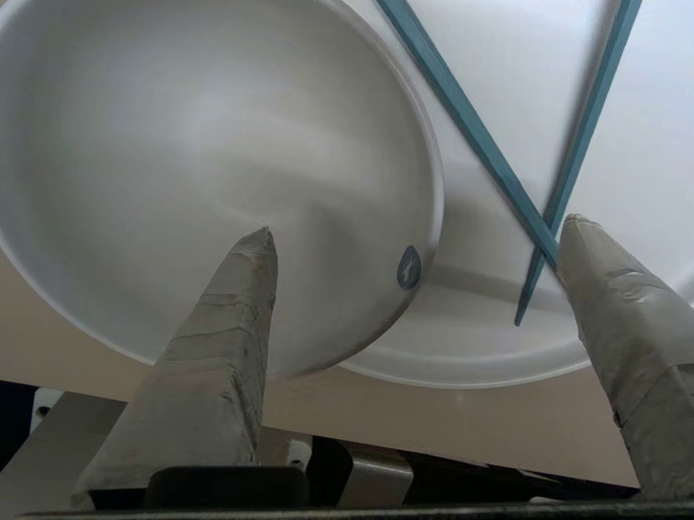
Give the 3D distance separating the spot at (118, 200) and the deep white bowl at pixel (175, 159). (Unit: cm) Number only. 2.2
For this image, determine the depth of the deep white bowl at pixel (175, 159). (Unit: cm) Number only. 15.2
how far away is the round white ceramic plate at pixel (680, 144) from the camera in this shot
(Unit: cm) Number only. 16.3
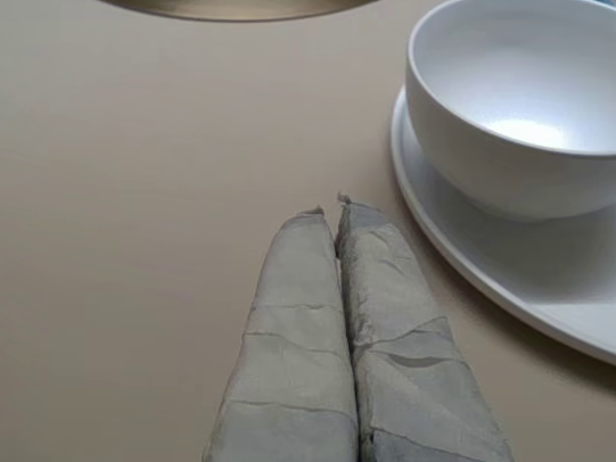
Give the 3D distance separating the white bowl at pixel (545, 100) and the spot at (602, 124). (Unit: cm) Number only. 2.7
For this image, determine the depth of the spot at (586, 216). (Unit: cm) Number only. 33.4
how far away is the spot at (191, 108) from the camera in this shot
(Unit: cm) Number only. 38.4
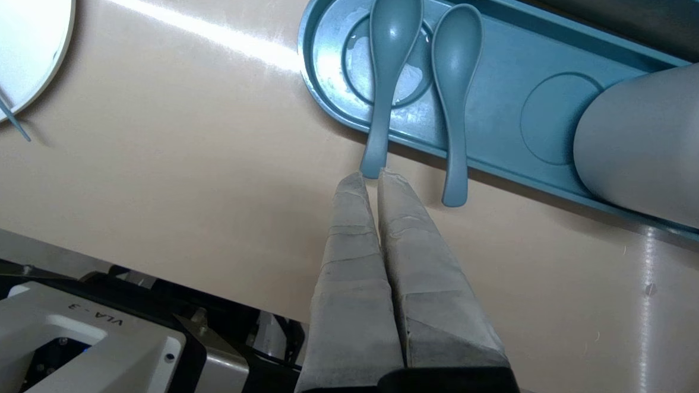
Give the 3D distance separating the tray at pixel (498, 143) and the spot at (130, 85). (Unit: cm) Number only. 31.1
For this image, determine the depth of the tray at pixel (498, 143). (Unit: cm) Number only. 31.3
how far away is the spot at (572, 86) from the camera in this shot
(Unit: cm) Number only. 30.7
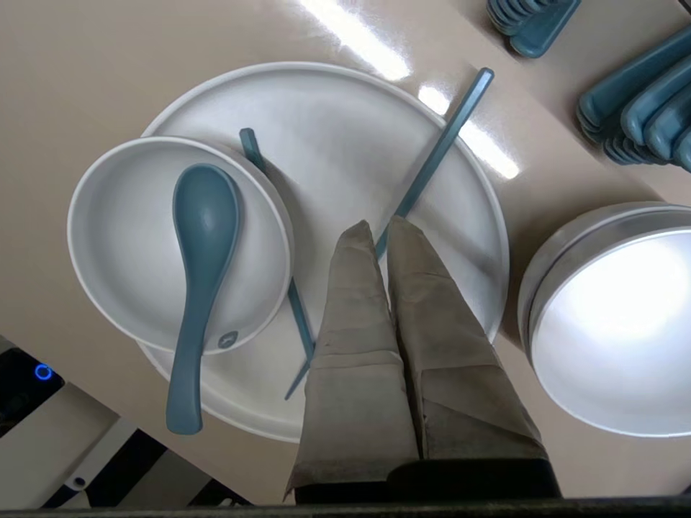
Give the 3D distance separating the spoon at pixel (202, 238) and the bowl at pixel (116, 238). (Unit: cm) Number only. 4.8
For this image, determine the depth of the empty bowls at pixel (640, 324). (Unit: cm) Number only. 24.3
how far away is the bowl at pixel (116, 238) from the camera in this shot
(Unit: cm) Number only. 26.1
